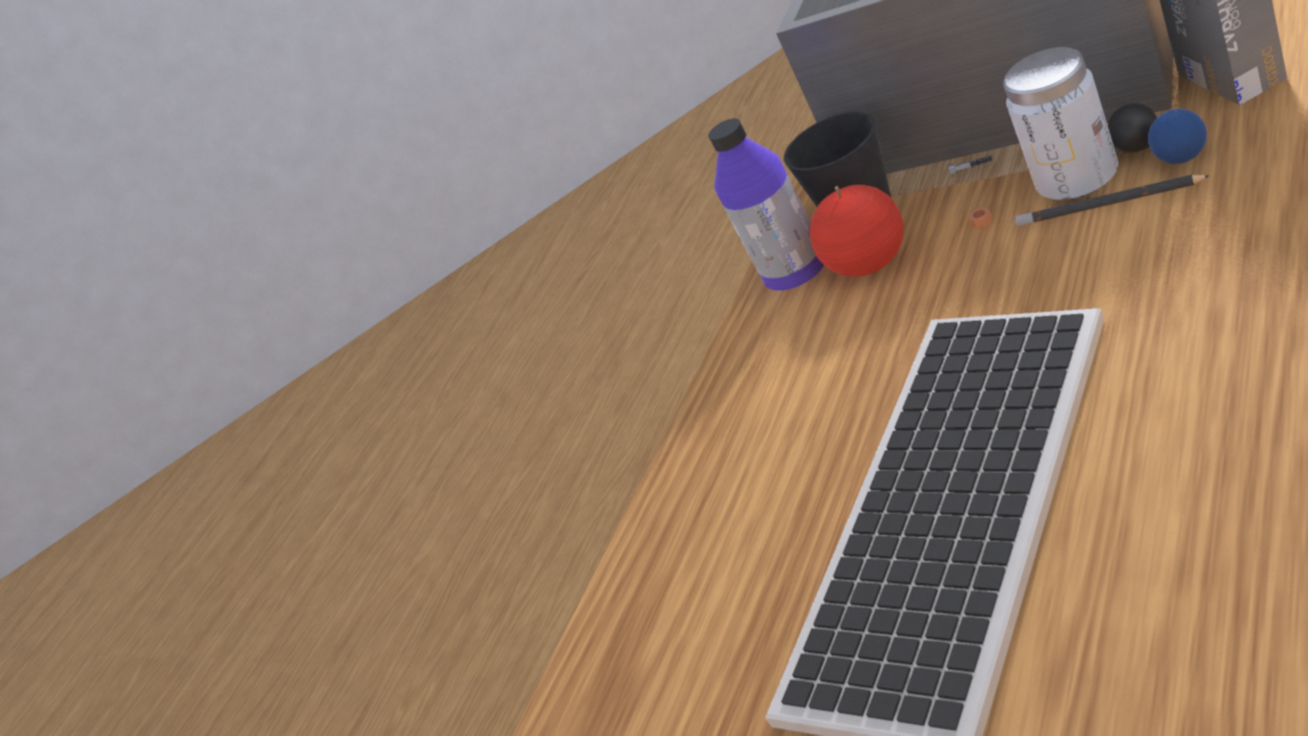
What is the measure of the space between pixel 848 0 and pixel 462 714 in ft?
4.812

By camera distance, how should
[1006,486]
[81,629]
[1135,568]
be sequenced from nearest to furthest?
1. [1135,568]
2. [1006,486]
3. [81,629]

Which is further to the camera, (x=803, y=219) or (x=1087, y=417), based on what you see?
(x=803, y=219)

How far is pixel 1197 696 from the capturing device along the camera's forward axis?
627 millimetres

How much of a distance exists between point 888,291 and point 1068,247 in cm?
14.8

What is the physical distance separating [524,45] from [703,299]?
105.7cm

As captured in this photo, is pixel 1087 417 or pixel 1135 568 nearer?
pixel 1135 568

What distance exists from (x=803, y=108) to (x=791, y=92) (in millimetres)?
131

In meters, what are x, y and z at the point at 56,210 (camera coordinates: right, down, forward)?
(-1.543, -0.407, 3.111)

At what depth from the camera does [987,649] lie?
2.263ft

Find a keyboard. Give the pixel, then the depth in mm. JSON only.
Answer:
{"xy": [943, 533], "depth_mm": 765}

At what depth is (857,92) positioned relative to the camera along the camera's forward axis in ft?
3.619

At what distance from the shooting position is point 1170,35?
1025mm

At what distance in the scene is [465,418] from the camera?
2.913m

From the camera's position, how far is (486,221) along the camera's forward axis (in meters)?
3.556

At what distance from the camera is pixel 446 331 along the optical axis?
3311mm

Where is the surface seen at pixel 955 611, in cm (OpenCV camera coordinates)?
(17.9, 14.5, 71.6)

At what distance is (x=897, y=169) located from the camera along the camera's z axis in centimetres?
114.7

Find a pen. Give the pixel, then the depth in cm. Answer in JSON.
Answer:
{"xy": [1109, 199], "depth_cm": 95.7}
